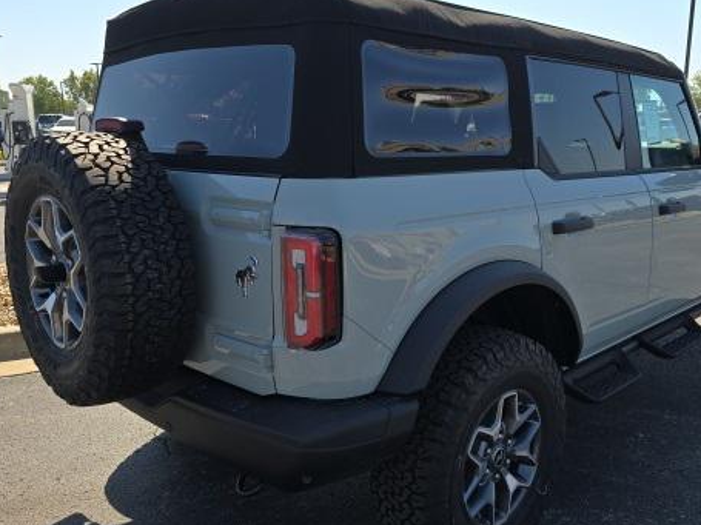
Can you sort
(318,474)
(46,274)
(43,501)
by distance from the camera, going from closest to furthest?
(318,474) < (46,274) < (43,501)

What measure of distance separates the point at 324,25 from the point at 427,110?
1.58 feet

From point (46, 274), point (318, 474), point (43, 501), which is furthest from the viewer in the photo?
point (43, 501)

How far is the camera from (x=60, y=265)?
252 cm

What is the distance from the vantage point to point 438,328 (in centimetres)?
226

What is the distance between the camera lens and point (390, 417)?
2.18 metres

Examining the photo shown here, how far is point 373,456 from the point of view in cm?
218

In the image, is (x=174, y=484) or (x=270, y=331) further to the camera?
(x=174, y=484)

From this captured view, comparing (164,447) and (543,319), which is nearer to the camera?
(543,319)

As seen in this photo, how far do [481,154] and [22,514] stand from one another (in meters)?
2.46

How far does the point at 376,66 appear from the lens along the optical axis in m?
2.31

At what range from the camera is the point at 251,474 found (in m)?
2.25

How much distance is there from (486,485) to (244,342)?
1050 millimetres

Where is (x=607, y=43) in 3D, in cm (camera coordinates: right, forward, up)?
(128, 341, 109)

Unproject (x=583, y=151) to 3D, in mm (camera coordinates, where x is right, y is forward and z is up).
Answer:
(1059, 3131, 506)

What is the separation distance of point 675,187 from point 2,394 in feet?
13.3

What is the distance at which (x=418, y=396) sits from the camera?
7.61 ft

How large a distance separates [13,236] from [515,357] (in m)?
1.93

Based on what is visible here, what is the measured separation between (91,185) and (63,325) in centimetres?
62

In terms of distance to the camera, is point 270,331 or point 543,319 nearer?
point 270,331

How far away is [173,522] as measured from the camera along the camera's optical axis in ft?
10.00

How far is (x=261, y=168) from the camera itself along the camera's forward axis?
229 cm

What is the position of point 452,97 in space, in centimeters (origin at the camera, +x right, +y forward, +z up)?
(37, 256, 61)
